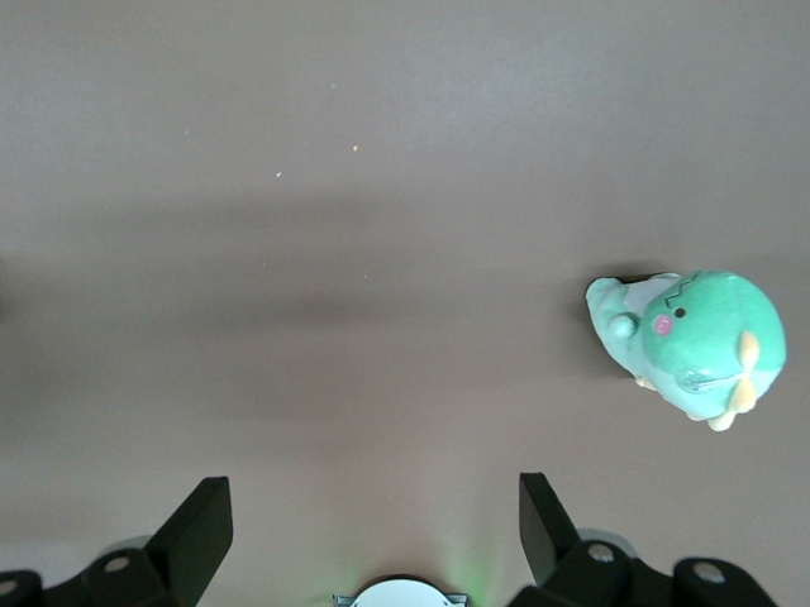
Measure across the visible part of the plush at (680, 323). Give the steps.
Actual size ≈ 17.9 cm
Opposite edges: (610, 278), (772, 383)
Size in the image = √((772 − 610)² + (383 − 278)²) = 193 px
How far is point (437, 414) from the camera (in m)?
0.588
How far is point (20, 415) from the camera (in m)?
0.591
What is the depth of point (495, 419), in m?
0.591
